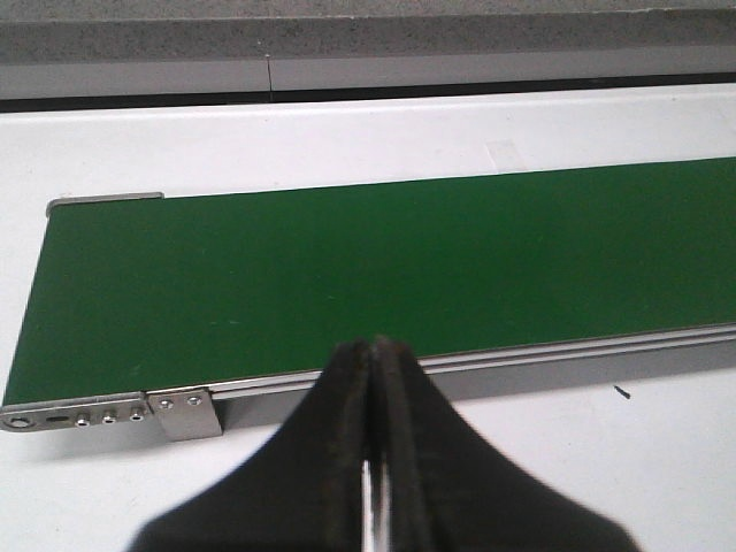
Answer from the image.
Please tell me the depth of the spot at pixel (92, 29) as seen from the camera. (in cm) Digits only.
49.5
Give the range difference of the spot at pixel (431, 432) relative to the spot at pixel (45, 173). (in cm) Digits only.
-43.0
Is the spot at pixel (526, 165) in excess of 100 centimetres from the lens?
No.
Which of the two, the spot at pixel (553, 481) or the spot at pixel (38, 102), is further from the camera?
spot at pixel (38, 102)
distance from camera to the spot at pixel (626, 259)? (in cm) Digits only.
39.9
